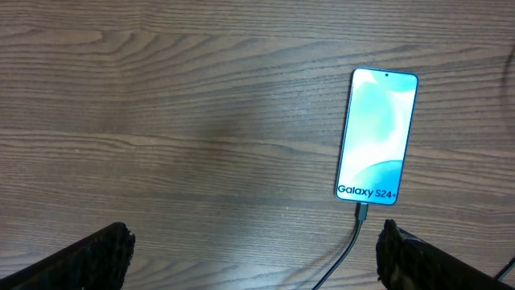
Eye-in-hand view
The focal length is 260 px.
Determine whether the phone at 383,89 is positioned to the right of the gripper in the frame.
Yes
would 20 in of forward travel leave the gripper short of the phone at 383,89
No
